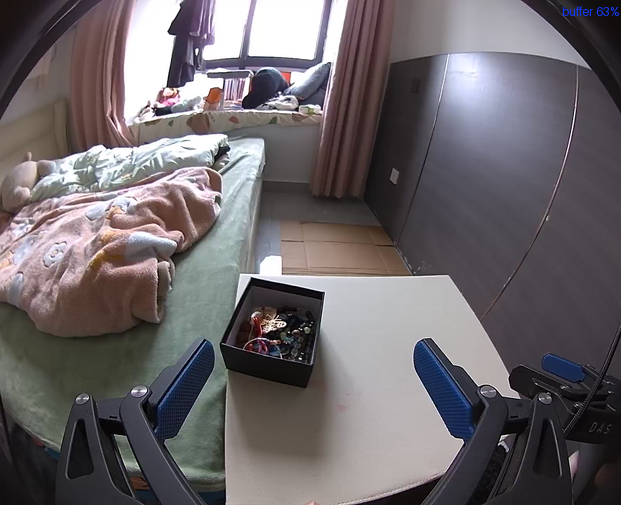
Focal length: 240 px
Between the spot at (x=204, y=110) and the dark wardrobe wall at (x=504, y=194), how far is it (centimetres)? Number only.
188.8
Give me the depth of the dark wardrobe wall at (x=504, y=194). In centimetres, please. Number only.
58.5
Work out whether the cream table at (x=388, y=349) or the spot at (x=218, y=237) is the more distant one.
spot at (x=218, y=237)
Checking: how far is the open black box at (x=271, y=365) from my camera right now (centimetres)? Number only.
24.0
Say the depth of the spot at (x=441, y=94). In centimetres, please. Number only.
80.5
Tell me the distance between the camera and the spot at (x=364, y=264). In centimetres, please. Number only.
122.2
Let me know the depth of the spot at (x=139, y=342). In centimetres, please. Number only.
26.4
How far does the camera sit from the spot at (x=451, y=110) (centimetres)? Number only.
77.2
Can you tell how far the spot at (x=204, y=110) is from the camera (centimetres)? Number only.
135.1
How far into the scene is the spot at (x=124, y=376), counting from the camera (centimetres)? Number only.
22.0
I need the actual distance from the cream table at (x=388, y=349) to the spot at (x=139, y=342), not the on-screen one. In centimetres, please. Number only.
36.3
